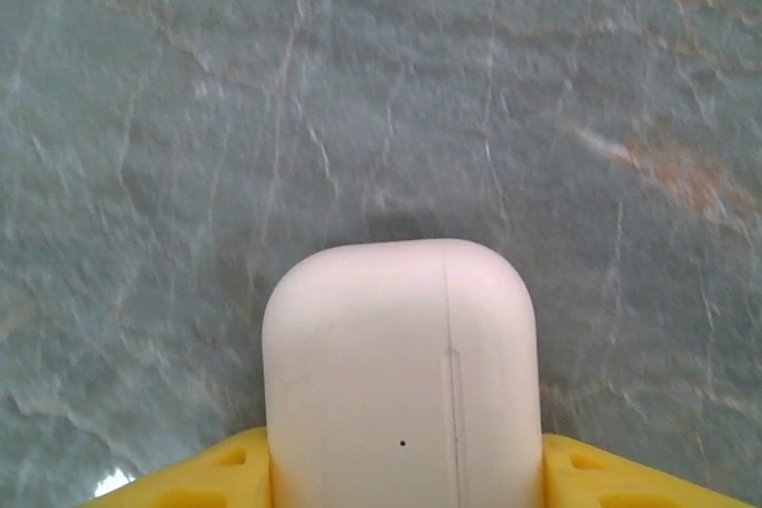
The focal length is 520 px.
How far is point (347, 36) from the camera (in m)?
0.097
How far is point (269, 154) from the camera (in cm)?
9.7
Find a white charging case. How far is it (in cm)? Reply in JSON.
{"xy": [402, 382], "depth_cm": 7.6}
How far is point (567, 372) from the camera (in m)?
0.099
